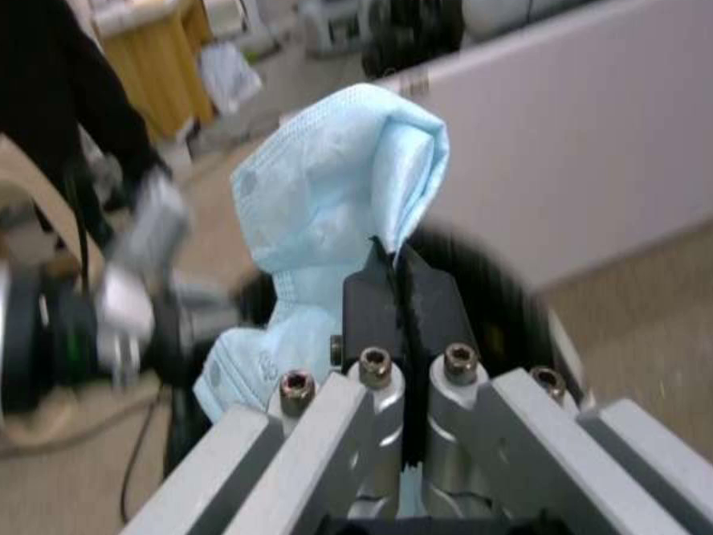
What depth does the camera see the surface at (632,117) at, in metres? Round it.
0.70 m
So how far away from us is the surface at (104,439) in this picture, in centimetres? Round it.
86 cm
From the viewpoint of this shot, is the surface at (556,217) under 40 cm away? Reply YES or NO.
NO
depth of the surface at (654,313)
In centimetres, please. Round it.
75 cm
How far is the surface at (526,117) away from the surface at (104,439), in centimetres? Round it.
99 cm
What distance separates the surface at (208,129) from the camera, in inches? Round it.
81 in
